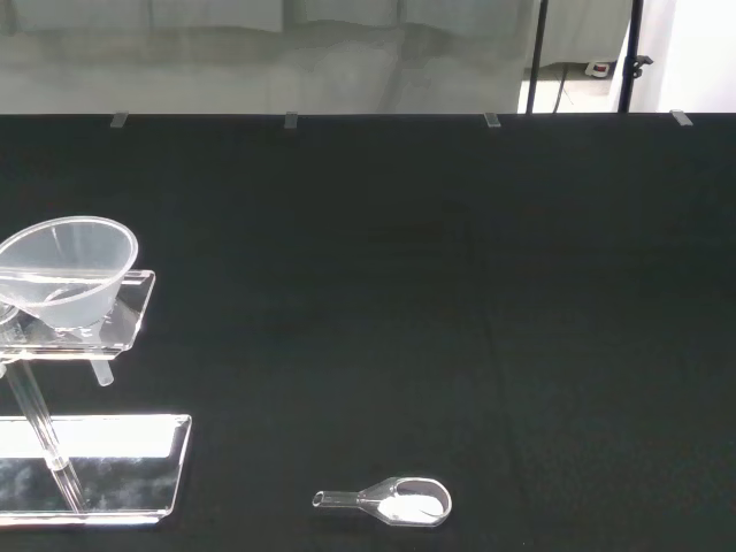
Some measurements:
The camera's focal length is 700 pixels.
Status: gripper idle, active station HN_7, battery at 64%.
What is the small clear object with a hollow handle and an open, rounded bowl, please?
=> A clear scoop
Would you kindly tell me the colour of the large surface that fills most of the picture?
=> The large surface is black.
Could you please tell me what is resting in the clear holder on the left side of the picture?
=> It is a translucent plastic funnel.
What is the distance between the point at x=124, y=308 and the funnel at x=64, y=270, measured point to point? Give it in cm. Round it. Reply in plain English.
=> They're about 5 centimetres apart.
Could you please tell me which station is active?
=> HN_7
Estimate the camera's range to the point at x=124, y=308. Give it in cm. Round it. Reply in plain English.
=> 46 centimetres, roughly.
